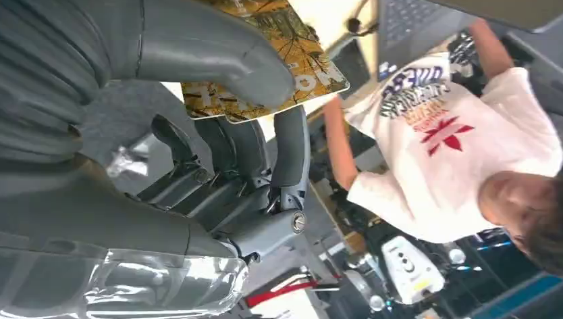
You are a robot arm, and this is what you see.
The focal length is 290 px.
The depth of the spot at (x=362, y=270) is 1964 mm.
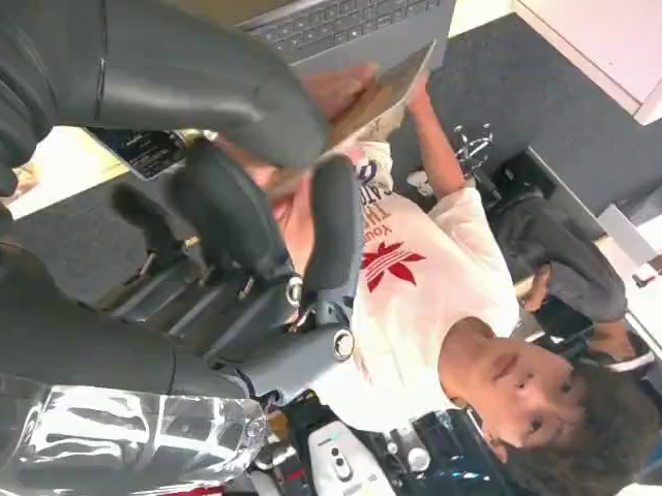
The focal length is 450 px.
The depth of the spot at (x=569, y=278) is 1822 mm.
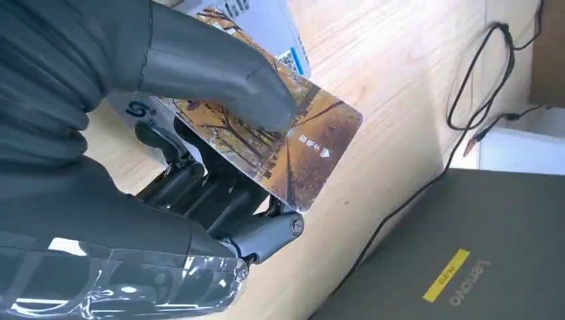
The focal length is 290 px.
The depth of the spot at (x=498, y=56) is 455 mm.
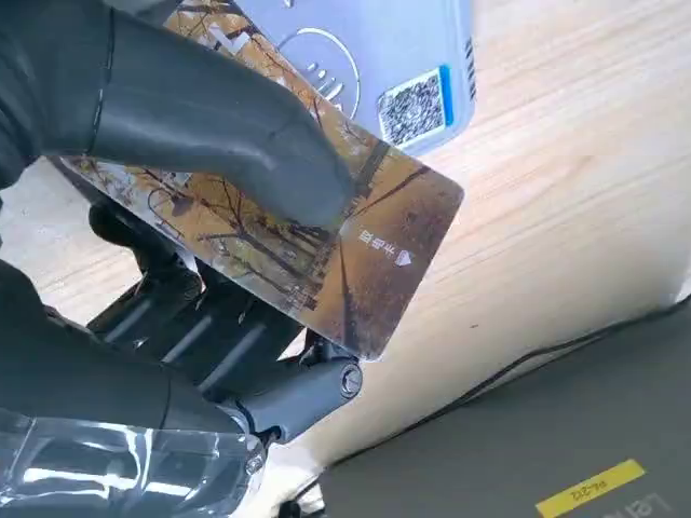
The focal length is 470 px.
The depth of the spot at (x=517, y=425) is 368 mm.
